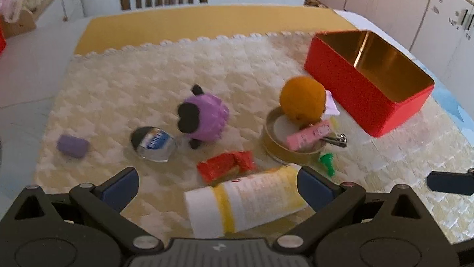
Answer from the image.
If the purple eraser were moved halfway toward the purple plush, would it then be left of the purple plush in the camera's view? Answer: Yes.
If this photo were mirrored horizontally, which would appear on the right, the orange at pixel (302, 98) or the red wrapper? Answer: The red wrapper.
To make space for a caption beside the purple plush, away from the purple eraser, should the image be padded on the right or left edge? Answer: Right.
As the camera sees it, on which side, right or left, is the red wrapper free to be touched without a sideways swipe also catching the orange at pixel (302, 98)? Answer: Left.
